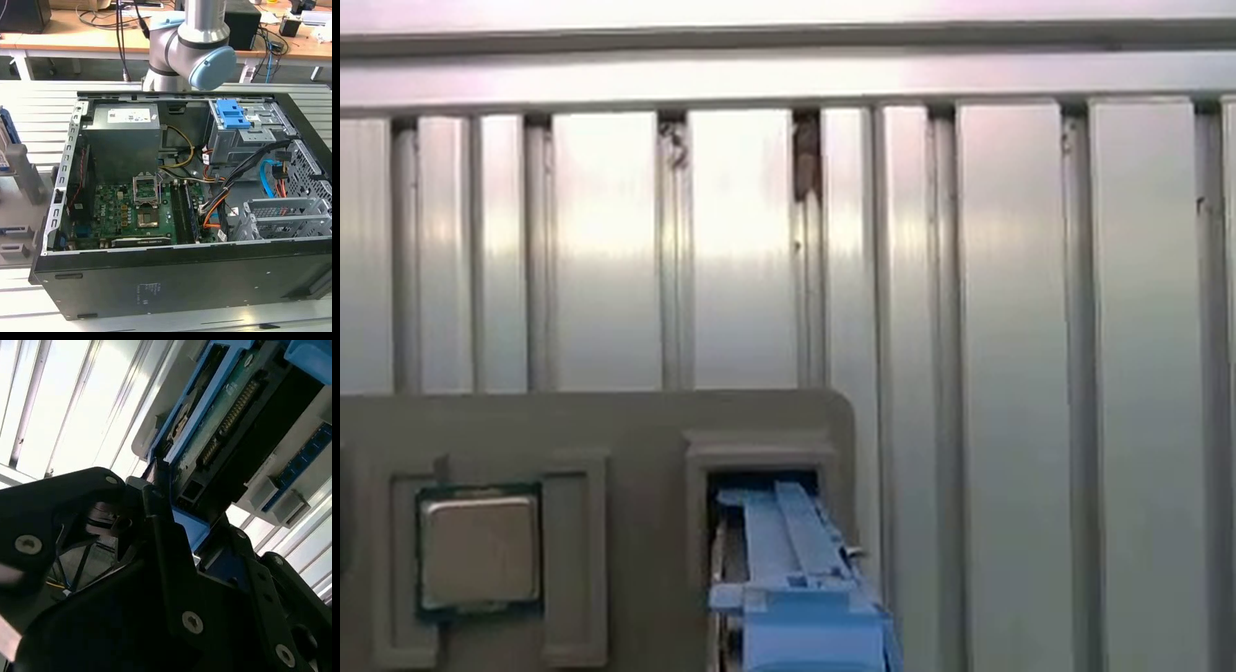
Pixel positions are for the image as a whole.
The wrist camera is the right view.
1. What distance is pixel (x=726, y=509) from the camera at? Tell me briefly.
Approximately 23.2 cm.
2. Compute the depth of pixel (x=468, y=353) in camera coordinates. Tell me briefly.
30.0 cm, roughly.
3. Quick one: depth of the small processor chip at pixel (x=481, y=551)? Tell me briefly.
Somewhere near 28.2 cm.
